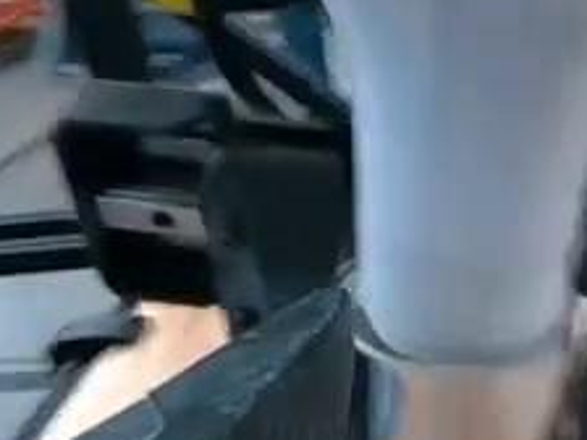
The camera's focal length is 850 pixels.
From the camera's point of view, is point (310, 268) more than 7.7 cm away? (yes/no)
Yes.
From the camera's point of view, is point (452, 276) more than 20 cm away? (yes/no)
No.
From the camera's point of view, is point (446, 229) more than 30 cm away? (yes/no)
No.
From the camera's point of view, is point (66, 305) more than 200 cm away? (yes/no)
No.
